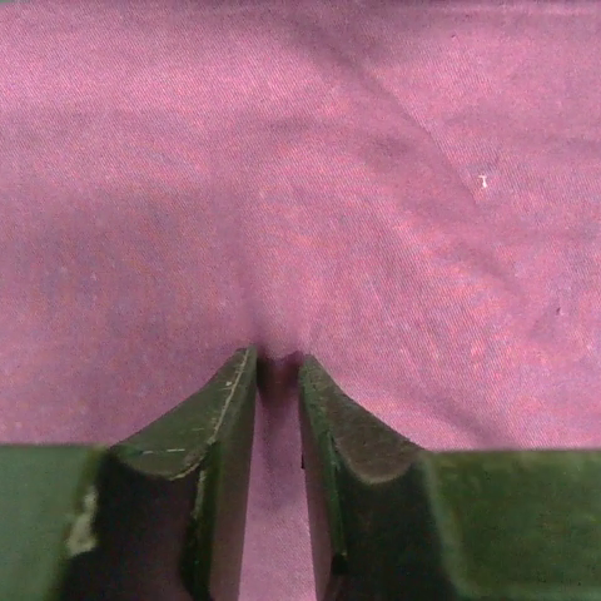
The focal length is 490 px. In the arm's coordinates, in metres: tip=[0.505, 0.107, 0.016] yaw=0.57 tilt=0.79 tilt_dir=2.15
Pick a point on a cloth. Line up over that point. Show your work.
Cloth: pixel (428, 197)
Where the gripper would land: (275, 365)
Error right in the image ≈ 0.045 m
Error up in the image ≈ 0.050 m
Image right, in the arm's axes = (cos(yaw), sin(yaw)) = (cos(0.57), sin(0.57)) = (0.842, 0.540)
Image up, in the arm's axes = (-sin(yaw), cos(yaw)) = (-0.540, 0.842)
Move = error right × image right + error up × image up = 0.045 × (0.842, 0.540) + 0.050 × (-0.540, 0.842) = (0.011, 0.066) m
New position = tip + move = (0.505, 0.107) + (0.011, 0.066) = (0.516, 0.173) m
Length of the move = √(0.011² + 0.066²) = 0.067 m
Lined up already (within 0.02 m)? 0.067 ≥ 0.02, so no
